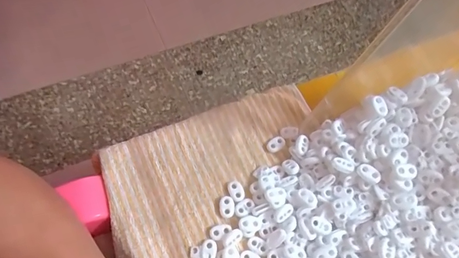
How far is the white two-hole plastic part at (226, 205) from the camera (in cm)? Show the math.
Edge pixels: (227, 196), (227, 218)
Real span ≈ 2.3 cm
Apparent span = 218 - 196 = 22 px
Focal length ≈ 370 px
Depth = focal length * real span / apparent span = 370 * 2.3 / 22 = 38.7 cm
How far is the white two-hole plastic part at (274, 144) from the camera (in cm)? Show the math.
Edge pixels: (267, 150), (283, 138)
Real span ≈ 2.3 cm
Apparent span = sqrt((283 - 267)^2 + (150 - 138)^2) = 20 px
Depth = focal length * real span / apparent span = 370 * 2.3 / 20 = 42.5 cm
